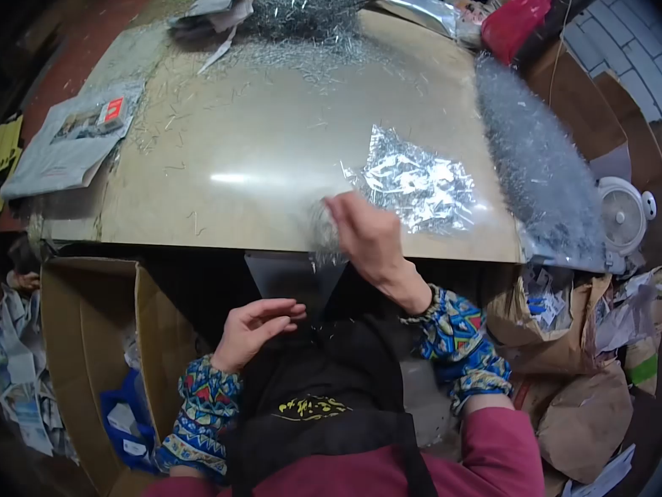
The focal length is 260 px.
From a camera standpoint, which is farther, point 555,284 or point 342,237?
point 555,284

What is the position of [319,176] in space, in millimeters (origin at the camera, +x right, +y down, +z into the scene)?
(-17, -107, 376)

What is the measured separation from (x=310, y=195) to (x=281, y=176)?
51mm

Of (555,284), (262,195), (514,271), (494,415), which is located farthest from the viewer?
(555,284)

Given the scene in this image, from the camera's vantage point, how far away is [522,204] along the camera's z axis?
0.418m

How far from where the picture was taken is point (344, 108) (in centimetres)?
40.7

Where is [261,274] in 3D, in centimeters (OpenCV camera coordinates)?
(-10.1, 3.8, 36.9)

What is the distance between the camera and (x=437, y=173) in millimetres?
400

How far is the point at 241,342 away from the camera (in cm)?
30.5

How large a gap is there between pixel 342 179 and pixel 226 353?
0.969ft

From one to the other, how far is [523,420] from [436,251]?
29.2 centimetres

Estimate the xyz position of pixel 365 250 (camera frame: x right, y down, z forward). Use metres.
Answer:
(0.036, 0.002, 0.274)

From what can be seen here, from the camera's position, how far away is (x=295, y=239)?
1.174 ft

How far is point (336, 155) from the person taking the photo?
0.385 metres

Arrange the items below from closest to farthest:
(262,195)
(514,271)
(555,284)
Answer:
(262,195)
(514,271)
(555,284)

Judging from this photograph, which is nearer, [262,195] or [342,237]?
[342,237]

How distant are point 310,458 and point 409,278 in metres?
0.248

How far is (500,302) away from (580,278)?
0.486m

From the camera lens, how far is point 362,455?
0.706 feet

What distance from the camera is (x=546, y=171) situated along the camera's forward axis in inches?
16.20

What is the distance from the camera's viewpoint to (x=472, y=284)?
0.667 m

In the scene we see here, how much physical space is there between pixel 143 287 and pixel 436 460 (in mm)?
477
